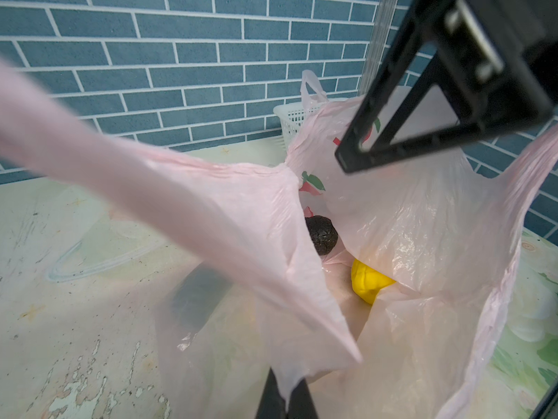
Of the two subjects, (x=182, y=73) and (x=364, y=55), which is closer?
(x=182, y=73)

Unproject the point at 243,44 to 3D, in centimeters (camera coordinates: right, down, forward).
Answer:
(-8.4, -36.9, 59.0)

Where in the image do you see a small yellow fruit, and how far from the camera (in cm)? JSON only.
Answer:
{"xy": [368, 285], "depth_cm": 28.5}

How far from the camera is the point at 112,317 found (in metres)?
0.295

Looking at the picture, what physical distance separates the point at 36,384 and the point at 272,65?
0.708 metres

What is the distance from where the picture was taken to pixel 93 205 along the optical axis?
45.3cm

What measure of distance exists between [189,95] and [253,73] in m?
0.173

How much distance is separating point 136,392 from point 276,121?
2.224ft

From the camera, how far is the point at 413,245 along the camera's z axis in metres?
0.236

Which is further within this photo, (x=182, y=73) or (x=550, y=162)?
(x=182, y=73)

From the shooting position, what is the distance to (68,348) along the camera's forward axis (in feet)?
0.875

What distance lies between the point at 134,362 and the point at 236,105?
586mm

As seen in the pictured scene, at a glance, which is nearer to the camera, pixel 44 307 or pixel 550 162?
pixel 550 162

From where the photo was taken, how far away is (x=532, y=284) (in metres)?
0.374

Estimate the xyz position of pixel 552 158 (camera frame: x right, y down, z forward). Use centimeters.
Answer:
(16.4, -2.9, 13.8)

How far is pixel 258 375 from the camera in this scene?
0.812 ft

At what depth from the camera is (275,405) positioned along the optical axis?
2.63 inches

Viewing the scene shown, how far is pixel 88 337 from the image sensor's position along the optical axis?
0.277 m
